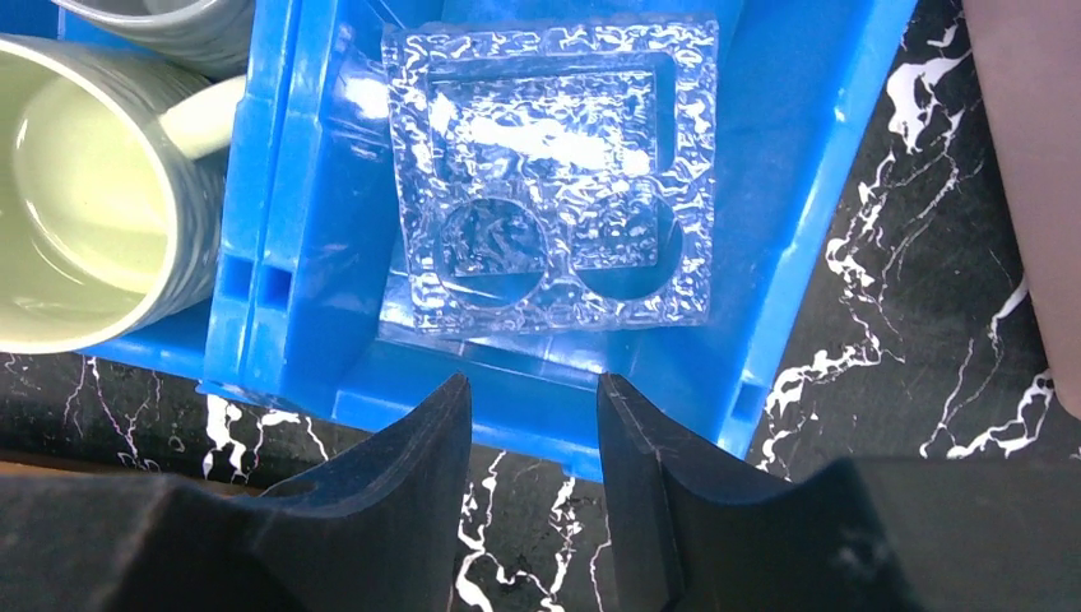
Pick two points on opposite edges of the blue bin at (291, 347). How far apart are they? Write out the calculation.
Actual size ≈ 15.9 cm
Edge pixels: (237, 126), (816, 253)
Size in pixels = sqrt((816 - 237)^2 + (253 - 126)^2) = 593 px
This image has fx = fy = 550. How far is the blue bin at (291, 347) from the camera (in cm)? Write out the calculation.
Depth = focal length * actual size / size in pixels = 550 * 15.9 / 593 = 14.7 cm
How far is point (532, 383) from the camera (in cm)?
27.0
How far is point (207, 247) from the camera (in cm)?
18.2
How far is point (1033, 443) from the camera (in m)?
0.298
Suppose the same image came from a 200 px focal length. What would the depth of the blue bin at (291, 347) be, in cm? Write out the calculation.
Depth = focal length * actual size / size in pixels = 200 * 15.9 / 593 = 5.4 cm
